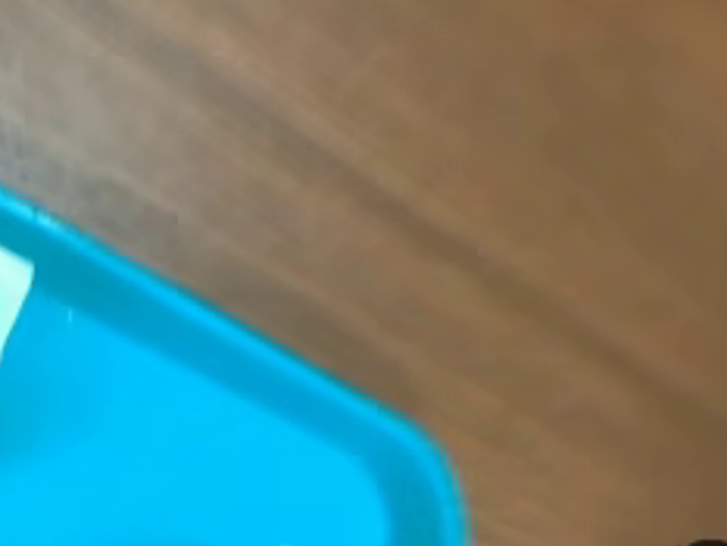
Point (x=597, y=107) is how far from the camera? The distance between the camera and point (x=597, y=107) comes out to 32.7cm.
Point (x=266, y=388) from point (x=488, y=57), distance? distance from point (x=266, y=388) to point (x=488, y=57) is roughly 11.7cm
Check which of point (x=491, y=438) and point (x=266, y=388) is farther from the camera. Of the pair point (x=491, y=438) and point (x=266, y=388), the one farther out is point (x=491, y=438).
